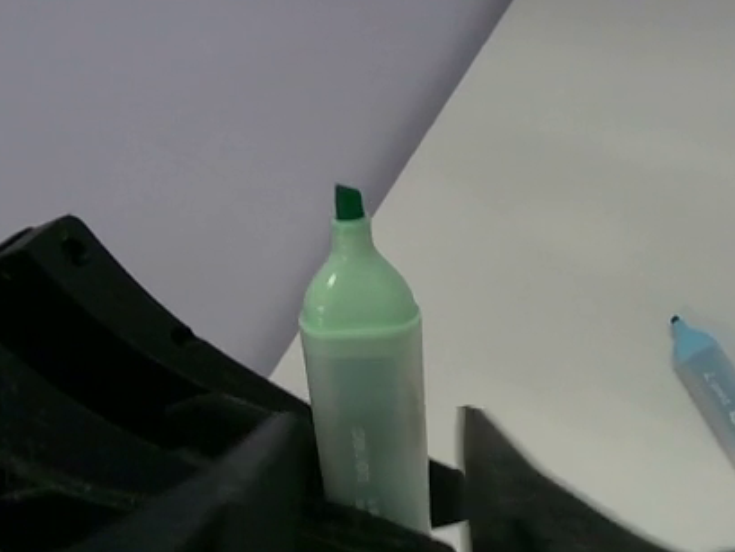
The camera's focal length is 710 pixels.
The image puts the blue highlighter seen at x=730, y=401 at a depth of 33 cm.
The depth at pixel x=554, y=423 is 41 cm.
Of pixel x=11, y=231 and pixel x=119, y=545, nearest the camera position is pixel x=119, y=545.
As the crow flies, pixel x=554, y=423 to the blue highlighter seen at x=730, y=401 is 10 cm.
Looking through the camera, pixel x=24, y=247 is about 15 cm away.
